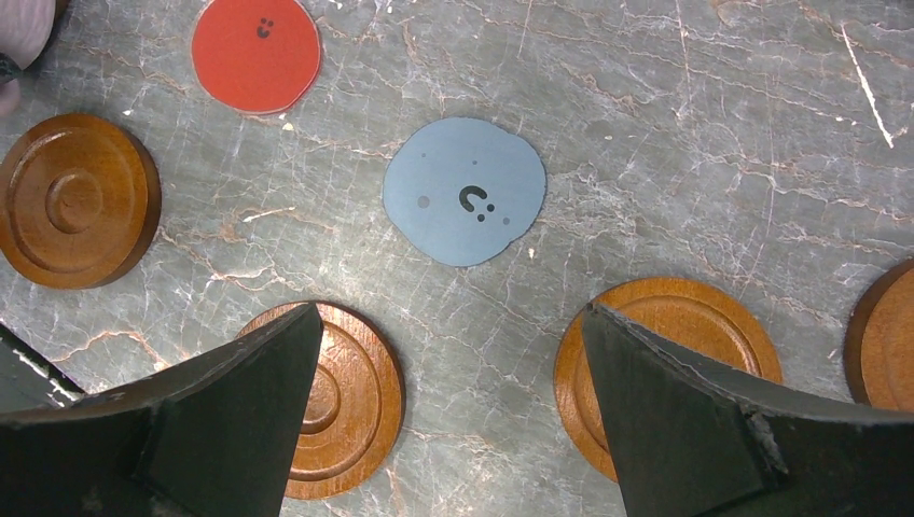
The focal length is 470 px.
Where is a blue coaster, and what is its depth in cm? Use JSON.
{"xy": [465, 180], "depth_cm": 26.0}
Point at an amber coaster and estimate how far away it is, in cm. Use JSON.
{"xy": [81, 193], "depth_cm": 28.9}
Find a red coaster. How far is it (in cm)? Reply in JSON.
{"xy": [255, 47], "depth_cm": 28.3}
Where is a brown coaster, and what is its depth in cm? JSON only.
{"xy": [677, 306], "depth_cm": 23.4}
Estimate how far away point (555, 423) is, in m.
0.249
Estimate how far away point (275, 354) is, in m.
0.111
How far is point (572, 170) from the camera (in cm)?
25.4
